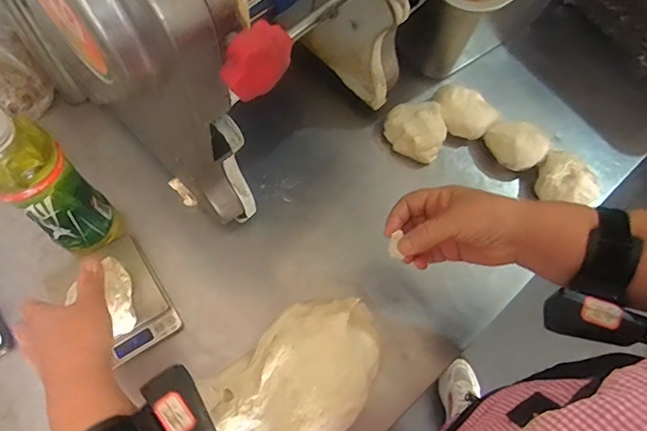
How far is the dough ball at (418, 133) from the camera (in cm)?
60.7
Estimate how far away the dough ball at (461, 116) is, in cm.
61.3
